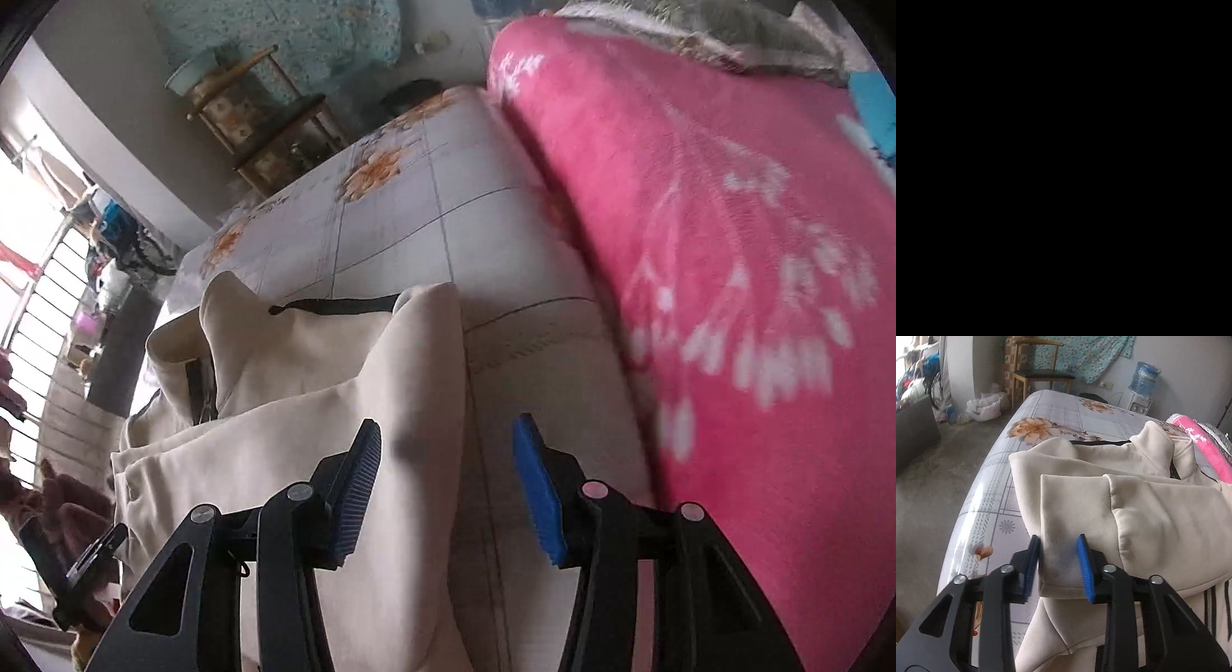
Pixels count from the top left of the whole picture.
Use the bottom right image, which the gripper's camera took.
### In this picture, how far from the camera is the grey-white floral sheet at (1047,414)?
27.4 centimetres, roughly.

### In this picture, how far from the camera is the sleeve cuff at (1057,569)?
10.2 centimetres, roughly.

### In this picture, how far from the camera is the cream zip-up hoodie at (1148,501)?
15.2 centimetres, roughly.

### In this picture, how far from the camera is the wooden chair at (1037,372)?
87.8 centimetres, roughly.

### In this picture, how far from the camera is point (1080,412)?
30.7 centimetres, roughly.

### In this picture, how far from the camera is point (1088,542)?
11.5 centimetres, roughly.

